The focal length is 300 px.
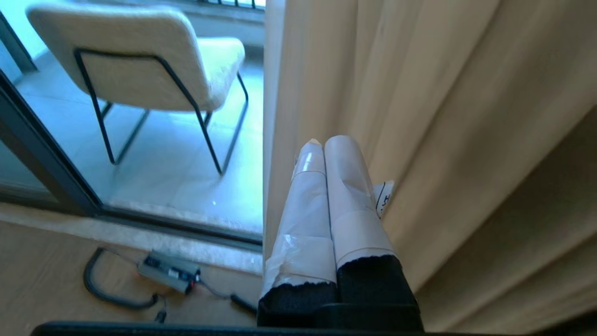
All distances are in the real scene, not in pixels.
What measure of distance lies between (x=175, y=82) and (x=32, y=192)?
2.669 feet

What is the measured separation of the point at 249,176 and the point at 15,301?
1.076 m

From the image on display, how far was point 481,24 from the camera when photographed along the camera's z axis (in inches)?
10.20

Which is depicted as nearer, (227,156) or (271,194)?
(271,194)

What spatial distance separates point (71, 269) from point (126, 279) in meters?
0.245

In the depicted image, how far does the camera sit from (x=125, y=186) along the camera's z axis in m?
1.561

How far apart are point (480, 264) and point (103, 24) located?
1.245 m

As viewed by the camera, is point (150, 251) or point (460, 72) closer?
point (460, 72)

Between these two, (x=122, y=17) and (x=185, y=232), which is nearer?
(x=122, y=17)

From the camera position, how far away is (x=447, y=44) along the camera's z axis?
0.911ft

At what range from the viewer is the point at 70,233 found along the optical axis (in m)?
1.317

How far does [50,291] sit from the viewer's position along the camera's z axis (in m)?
1.178

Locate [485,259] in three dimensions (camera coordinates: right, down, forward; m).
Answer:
(0.310, 0.149, 0.494)

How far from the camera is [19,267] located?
1220mm

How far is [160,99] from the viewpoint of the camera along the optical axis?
4.164ft

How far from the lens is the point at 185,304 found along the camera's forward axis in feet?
3.875

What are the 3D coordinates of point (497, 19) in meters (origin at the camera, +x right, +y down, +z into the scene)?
(0.178, -0.135, 0.264)
